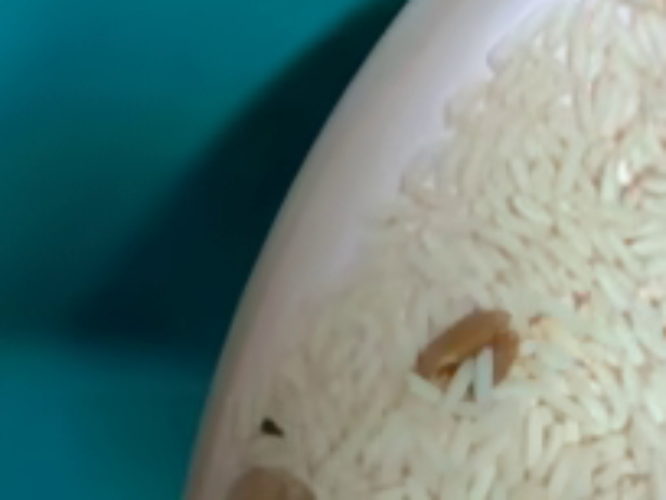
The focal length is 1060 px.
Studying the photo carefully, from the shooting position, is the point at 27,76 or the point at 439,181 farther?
the point at 27,76

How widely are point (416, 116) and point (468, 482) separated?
0.134 ft

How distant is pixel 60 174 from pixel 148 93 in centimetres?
1.7

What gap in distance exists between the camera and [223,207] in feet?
0.499

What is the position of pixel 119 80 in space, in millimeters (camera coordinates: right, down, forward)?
(-31, -24, 149)

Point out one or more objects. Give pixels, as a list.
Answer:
- plate (311, 282)

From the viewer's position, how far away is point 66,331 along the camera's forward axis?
0.149 metres

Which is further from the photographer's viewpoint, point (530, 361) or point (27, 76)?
point (27, 76)

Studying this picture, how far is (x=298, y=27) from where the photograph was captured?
153 millimetres

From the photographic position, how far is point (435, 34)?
115 millimetres

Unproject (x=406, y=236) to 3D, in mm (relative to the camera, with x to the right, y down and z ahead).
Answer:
(7, -1, 117)

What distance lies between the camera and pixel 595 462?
0.125 metres

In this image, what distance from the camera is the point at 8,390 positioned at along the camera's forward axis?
0.148m

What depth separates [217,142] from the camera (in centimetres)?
15.2

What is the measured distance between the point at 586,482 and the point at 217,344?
0.178 feet

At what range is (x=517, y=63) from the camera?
11.9 cm

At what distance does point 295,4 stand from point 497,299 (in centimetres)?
5.7
